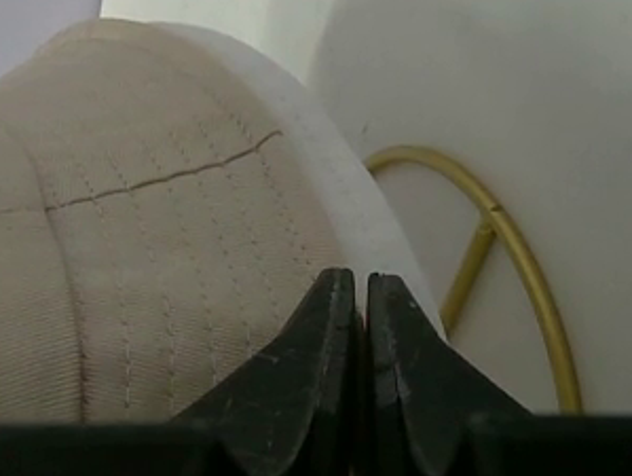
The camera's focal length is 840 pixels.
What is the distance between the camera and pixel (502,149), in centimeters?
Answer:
I'd estimate 21.5 centimeters.
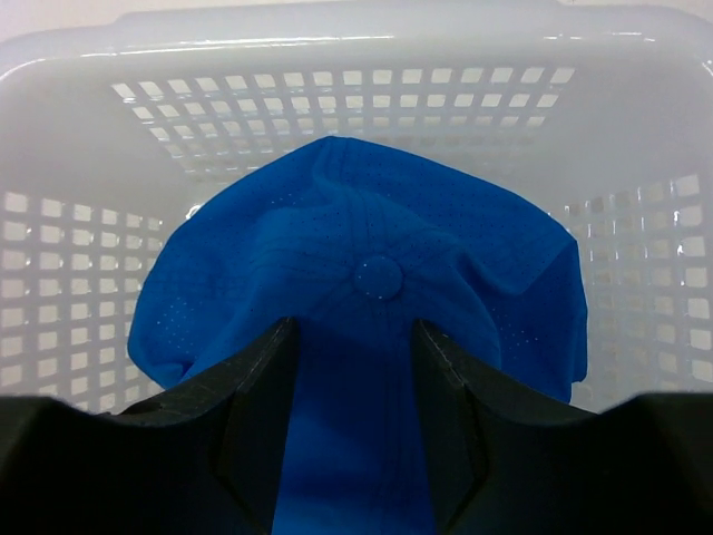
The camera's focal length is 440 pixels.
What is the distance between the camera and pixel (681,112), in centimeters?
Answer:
I'd estimate 14.0 centimeters.
